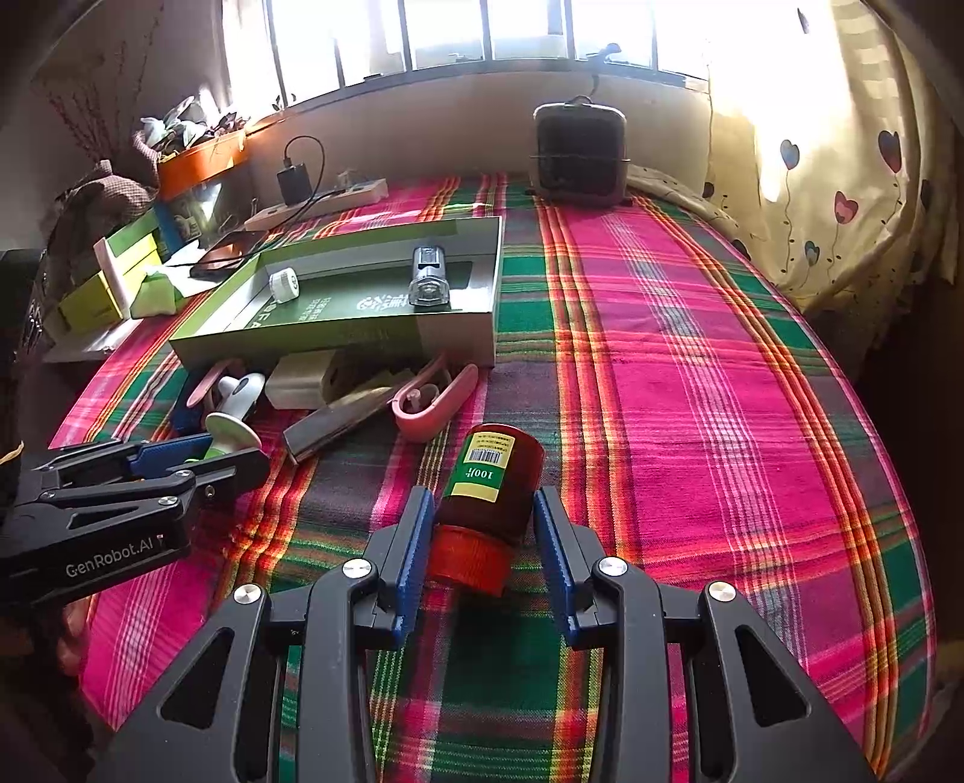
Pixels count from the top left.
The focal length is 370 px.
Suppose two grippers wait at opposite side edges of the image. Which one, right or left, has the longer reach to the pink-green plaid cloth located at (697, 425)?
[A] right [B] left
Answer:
B
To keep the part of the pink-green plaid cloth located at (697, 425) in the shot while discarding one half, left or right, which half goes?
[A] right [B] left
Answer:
B
